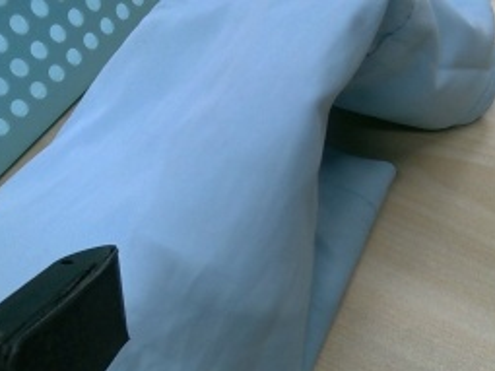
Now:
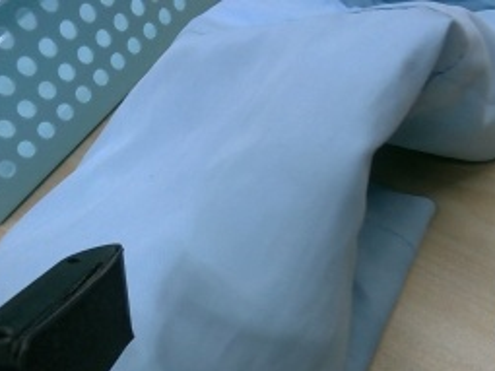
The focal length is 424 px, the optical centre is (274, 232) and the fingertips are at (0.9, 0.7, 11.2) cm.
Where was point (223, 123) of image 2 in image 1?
[190, 86]
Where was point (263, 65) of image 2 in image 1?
[227, 30]
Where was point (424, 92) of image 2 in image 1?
[375, 52]
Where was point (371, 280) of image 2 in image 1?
[334, 238]
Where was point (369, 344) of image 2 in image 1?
[335, 298]
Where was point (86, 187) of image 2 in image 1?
[58, 160]
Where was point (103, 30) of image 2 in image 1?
[75, 9]
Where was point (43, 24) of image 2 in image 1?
[14, 0]
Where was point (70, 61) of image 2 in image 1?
[43, 38]
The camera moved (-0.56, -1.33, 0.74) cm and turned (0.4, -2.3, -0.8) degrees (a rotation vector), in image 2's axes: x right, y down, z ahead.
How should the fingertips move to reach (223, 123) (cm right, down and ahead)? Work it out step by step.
Same point in image 1: (190, 86)
Lens distortion: small
Corrected for the turn = (190, 86) rotated by (-0.4, 2.3, 0.8) degrees = (210, 89)
Shift in y = 89 - 123 = -34 px
Pixels from centre = 89 - 232 = -143 px
Depth = (focal length * move down - pixels from centre * move ahead) / shift = (424 * (-1.33) - (-143) * 0.74) / (-34) = (-563.92 - (-105.82)) / (-34) = -458.1 / (-34) = 13.5 cm
Right of the camera = (x - centre x) * depth / focal length = (223 - 274) * 13.5 / 424 = -1.6 cm
Down from the camera = (y - centre y) * depth / focal length = (123 - 232) * 13.5 / 424 = -3.5 cm
Offset = (right, down, depth) - fingertips = (-1.6, -3.5, 13.5) - (0.9, 0.7, 11.2) = (-2.5, -4.2, 2.3) cm
Between the fingers? no
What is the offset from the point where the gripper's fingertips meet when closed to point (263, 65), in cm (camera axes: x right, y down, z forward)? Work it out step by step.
Same point in image 1: (227, 30)
Lens distortion: small
Corrected for the turn = (227, 30) rotated by (-0.4, 2.3, 0.8) degrees = (247, 34)
Shift in y = 34 - 65 = -31 px
Pixels from centre = 34 - 232 = -198 px
Depth = (focal length * move down - pixels from centre * move ahead) / shift = (424 * (-1.33) - (-198) * 0.74) / (-31) = (-563.92 - (-146.52)) / (-31) = -417.4 / (-31) = 13.5 cm
Right of the camera = (x - centre x) * depth / focal length = (263 - 274) * 13.5 / 424 = -0.4 cm
Down from the camera = (y - centre y) * depth / focal length = (65 - 232) * 13.5 / 424 = -5.3 cm
Offset = (right, down, depth) - fingertips = (-0.4, -5.3, 13.5) - (0.9, 0.7, 11.2) = (-1.3, -6.0, 2.3) cm
Between the fingers? no
